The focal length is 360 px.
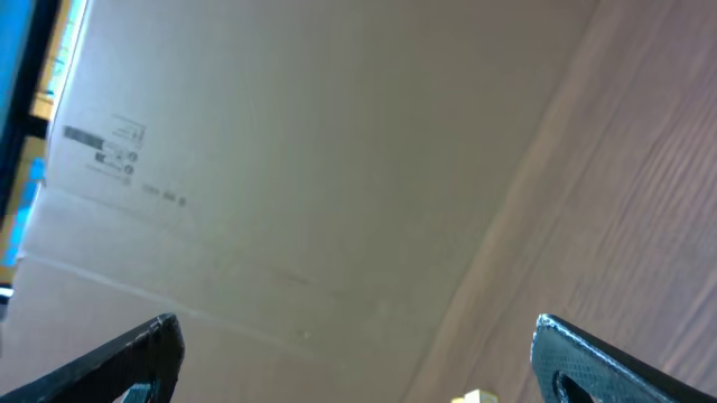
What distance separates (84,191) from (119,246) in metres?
0.109

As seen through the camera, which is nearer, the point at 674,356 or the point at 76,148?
the point at 674,356

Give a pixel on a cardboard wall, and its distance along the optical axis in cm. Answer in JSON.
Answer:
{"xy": [281, 225], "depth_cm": 65.0}

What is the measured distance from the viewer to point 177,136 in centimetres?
61.0

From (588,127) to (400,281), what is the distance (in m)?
0.390

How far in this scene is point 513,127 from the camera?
63.3 centimetres

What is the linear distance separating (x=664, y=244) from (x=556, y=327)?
1.102 ft

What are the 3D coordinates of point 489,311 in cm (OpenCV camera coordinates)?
(20.1, 16.9, 54.5)

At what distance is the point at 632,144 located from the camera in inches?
15.96

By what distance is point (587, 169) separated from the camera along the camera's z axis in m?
0.459

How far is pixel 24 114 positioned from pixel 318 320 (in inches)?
123.16

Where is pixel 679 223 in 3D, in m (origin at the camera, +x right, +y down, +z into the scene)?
(0.289, 0.021, 0.321)

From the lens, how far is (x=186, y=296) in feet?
2.181

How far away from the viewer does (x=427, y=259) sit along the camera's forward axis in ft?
2.198

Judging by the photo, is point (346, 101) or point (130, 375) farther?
point (346, 101)

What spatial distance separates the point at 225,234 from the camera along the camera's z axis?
64.7 cm

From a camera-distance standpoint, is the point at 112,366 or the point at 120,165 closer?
the point at 112,366

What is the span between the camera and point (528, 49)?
2.012ft
